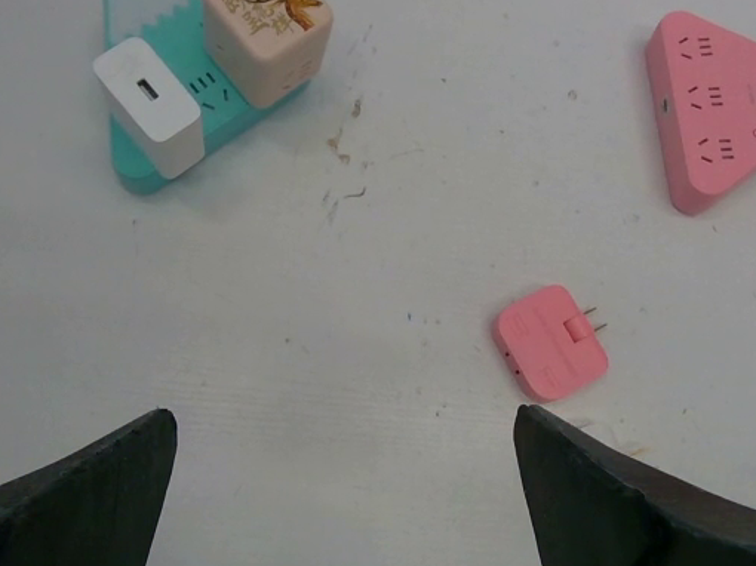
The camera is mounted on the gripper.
Q: To keep clear of the white plug seen at x=150, y=101, should the operator jog the gripper to the right or left, as seen in the camera image?
A: Right
Q: If a strip of tape covers one side edge of the picture far enough to hide the white plug seen at x=150, y=101 but not the beige cube plug seen at x=269, y=22, which edge is it on: left or right?
A: Left
